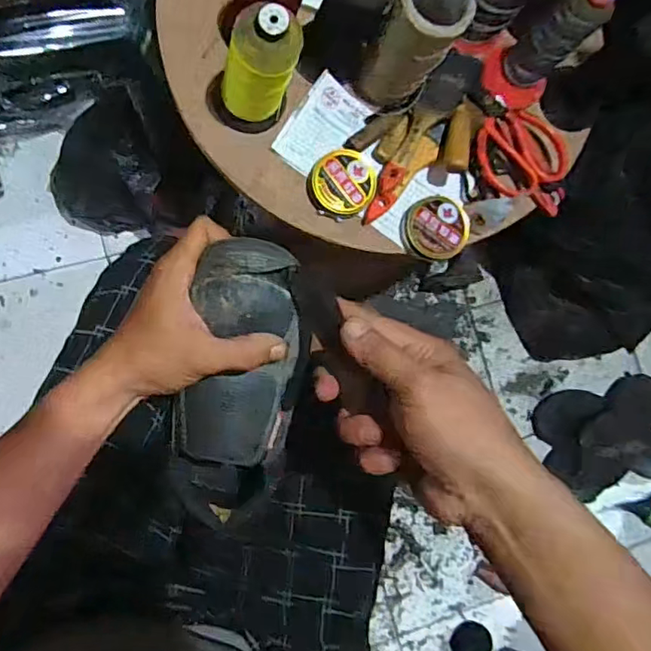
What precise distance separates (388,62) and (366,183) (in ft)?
0.421

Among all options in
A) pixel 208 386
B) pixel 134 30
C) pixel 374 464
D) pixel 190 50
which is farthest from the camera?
pixel 134 30

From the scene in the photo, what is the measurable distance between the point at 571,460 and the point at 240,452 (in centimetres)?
85.0

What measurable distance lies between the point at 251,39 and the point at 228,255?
23.3cm

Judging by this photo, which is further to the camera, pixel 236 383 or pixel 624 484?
pixel 624 484

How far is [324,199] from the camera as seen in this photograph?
1.948 feet

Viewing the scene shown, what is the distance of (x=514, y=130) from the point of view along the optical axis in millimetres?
666

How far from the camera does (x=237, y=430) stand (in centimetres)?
39.3

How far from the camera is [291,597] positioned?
1.452 ft

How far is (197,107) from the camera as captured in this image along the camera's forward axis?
1.865 ft

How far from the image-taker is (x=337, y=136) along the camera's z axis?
0.611 metres

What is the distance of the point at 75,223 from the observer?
0.825 metres

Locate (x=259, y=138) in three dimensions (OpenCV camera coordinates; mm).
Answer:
(-79, -207, 586)

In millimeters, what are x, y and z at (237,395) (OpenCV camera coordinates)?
(-69, 52, 391)

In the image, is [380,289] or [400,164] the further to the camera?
[380,289]

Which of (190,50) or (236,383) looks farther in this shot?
(190,50)

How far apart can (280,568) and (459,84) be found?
0.560 metres

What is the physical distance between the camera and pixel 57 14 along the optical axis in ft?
2.233

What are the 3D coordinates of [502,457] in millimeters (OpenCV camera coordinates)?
(88, 69, 303)

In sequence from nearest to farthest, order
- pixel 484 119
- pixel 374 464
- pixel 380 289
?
pixel 374 464 < pixel 484 119 < pixel 380 289

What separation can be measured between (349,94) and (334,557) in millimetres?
485

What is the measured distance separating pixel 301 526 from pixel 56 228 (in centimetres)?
65.3

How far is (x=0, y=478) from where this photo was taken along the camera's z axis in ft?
1.024
